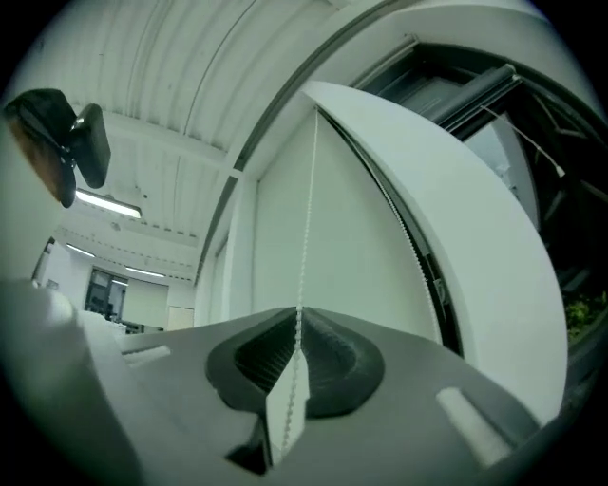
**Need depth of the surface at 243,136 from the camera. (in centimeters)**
About 86.2 cm.

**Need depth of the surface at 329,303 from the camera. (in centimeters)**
About 31.5 cm.

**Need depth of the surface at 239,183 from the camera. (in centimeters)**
About 109.9 cm.

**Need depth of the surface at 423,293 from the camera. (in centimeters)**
About 18.0 cm.

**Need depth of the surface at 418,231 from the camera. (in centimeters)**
About 21.2 cm.

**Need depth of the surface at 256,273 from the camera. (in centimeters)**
About 70.5 cm.

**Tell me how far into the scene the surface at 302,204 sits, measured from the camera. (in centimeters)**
About 52.5 cm.

